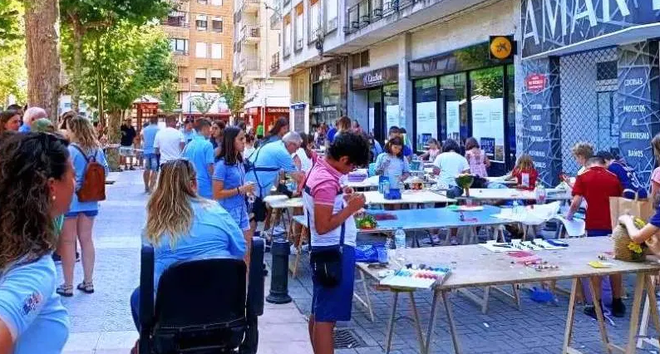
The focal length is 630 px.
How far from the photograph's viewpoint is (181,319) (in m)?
3.16

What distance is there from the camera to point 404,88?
805 inches

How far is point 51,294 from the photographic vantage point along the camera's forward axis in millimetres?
1725

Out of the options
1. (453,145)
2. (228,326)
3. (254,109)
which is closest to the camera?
(228,326)

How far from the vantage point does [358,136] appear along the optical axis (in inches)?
163

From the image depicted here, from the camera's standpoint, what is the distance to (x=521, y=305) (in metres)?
6.79

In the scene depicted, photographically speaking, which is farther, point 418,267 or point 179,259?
point 418,267

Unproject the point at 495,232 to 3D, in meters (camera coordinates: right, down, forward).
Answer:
(2.28, 0.77, 8.78)

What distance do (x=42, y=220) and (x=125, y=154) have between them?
2309 cm

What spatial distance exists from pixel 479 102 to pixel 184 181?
1371cm

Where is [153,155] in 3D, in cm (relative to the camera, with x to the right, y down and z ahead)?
(-449, -54, 1578)

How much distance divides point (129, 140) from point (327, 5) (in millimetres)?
9869

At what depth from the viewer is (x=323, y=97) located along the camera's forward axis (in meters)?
29.9

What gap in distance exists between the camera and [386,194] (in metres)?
8.82

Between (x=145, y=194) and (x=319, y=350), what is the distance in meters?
12.7

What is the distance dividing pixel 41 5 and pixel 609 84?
426 inches

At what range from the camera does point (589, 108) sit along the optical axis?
12.2 metres

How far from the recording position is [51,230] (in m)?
1.80

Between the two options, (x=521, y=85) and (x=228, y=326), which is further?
(x=521, y=85)

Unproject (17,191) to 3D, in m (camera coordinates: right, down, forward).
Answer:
(-0.90, 0.04, 1.77)

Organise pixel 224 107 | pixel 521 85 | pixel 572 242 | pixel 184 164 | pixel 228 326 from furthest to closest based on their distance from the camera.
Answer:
pixel 224 107 → pixel 521 85 → pixel 572 242 → pixel 184 164 → pixel 228 326

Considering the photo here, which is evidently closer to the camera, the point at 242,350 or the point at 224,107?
the point at 242,350

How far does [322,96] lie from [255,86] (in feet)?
53.8
